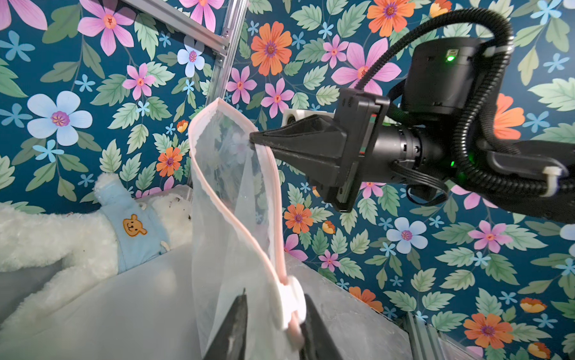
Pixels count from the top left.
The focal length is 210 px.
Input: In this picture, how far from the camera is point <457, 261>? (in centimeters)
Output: 51.7
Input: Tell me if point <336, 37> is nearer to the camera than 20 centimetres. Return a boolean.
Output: False
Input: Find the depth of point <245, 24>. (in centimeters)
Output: 56.8
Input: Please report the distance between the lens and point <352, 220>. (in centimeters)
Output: 58.5
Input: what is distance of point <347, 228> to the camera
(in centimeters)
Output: 59.2
